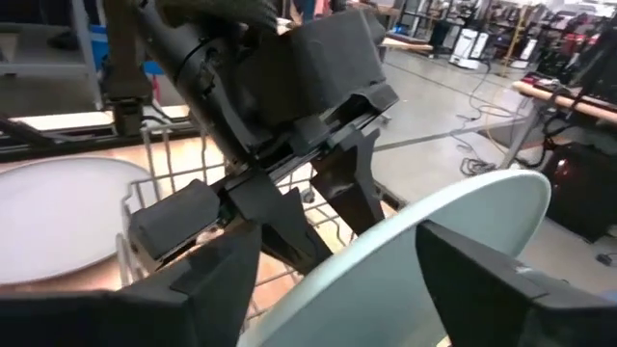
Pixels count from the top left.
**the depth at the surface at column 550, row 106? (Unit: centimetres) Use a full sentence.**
The distance between the lens and the surface at column 550, row 106 is 192.2 cm.

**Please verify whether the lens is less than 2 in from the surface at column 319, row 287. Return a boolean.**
False

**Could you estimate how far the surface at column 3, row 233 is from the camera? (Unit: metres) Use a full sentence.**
The distance from the camera to the surface at column 3, row 233 is 0.396 m.

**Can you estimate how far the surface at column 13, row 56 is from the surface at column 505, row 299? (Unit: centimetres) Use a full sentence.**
The vector from the surface at column 505, row 299 to the surface at column 13, row 56 has a length of 281.4 cm.

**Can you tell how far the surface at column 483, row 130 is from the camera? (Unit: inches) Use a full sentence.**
From where the picture was taken, the surface at column 483, row 130 is about 131.8 in away.

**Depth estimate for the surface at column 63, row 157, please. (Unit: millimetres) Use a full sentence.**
In this image, the depth of the surface at column 63, row 157 is roughly 549 mm.

